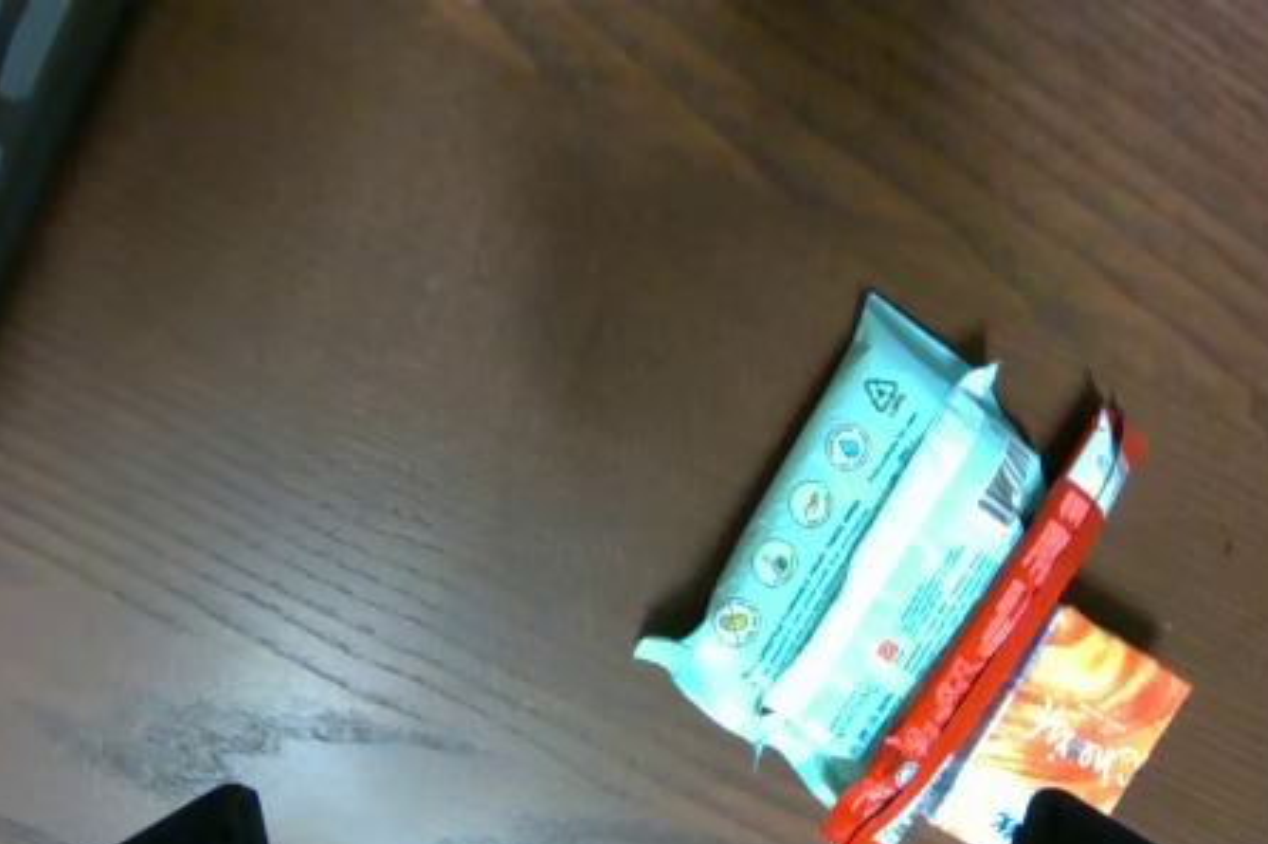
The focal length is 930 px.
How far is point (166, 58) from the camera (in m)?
0.241
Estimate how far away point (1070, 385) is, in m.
0.281
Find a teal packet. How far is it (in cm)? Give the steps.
Position in the image: (905, 487)
Edges: (736, 732), (976, 369)
Apparent size = sqrt((976 - 736)^2 + (732 - 369)^2) = 435 px
Actual size: about 12.3 cm
Depth = focal length * actual size / apparent size = 930 * 12.3 / 435 = 26.3 cm
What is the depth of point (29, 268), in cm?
24.2
